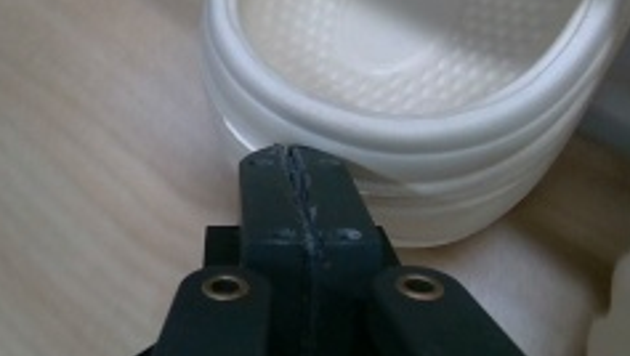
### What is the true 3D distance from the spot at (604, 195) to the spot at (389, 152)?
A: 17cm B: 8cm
B: 8cm

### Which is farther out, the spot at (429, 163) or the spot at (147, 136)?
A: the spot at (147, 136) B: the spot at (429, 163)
A: the spot at (147, 136)

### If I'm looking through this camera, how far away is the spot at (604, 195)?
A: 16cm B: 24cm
A: 16cm

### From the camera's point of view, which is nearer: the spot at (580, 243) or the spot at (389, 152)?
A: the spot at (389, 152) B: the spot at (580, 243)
A: the spot at (389, 152)

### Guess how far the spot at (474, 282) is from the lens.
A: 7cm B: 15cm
B: 15cm

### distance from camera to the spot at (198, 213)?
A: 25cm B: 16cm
B: 16cm

